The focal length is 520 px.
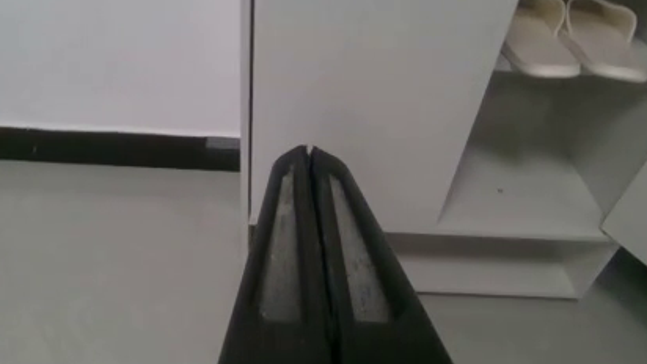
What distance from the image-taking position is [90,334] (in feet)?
2.020

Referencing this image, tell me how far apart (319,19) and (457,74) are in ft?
0.467

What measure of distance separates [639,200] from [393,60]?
0.340m

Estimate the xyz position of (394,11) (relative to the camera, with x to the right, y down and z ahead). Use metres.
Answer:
(0.058, -0.144, 0.444)

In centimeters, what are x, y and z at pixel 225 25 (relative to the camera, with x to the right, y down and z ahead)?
(-13.5, -21.3, 69.1)

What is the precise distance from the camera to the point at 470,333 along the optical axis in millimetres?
696

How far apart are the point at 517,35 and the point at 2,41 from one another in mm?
665

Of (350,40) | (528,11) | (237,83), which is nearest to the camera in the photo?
(350,40)

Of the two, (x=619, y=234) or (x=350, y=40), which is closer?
(x=350, y=40)

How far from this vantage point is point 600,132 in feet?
2.289

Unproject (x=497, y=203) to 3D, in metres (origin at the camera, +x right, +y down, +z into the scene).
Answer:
(0.219, 0.027, 0.688)

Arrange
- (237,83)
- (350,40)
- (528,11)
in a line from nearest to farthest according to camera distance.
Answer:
(350,40)
(528,11)
(237,83)

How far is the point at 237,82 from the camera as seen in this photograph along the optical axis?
0.740 metres

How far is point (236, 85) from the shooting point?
74.4 cm

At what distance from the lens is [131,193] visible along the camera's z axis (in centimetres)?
78.1

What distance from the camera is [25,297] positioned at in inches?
25.18

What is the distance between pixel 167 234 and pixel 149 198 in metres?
0.078

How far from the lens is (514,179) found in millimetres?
721

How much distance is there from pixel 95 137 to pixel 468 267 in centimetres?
59.5

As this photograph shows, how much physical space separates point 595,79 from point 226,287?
55.6 cm

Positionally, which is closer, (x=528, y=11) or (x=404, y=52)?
(x=404, y=52)

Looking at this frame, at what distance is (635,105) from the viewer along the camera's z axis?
2.083ft
